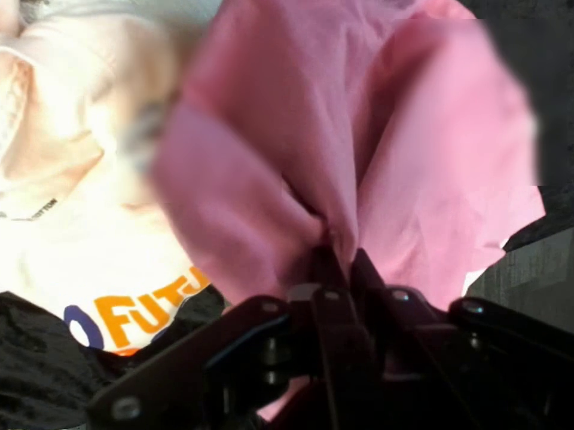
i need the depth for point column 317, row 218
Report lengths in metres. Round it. About 0.16 m
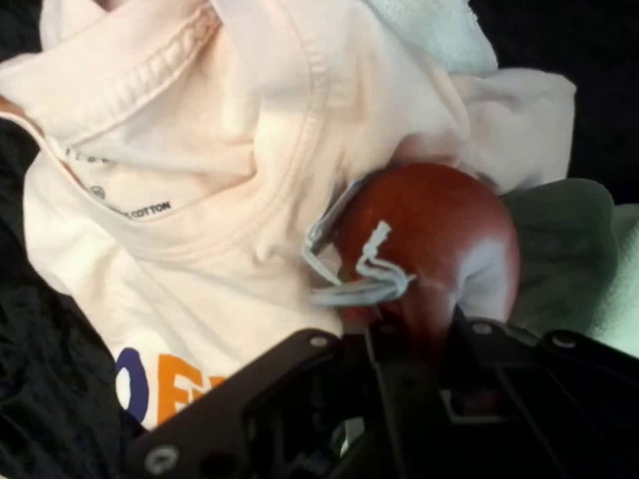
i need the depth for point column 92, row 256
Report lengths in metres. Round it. About 0.21 m
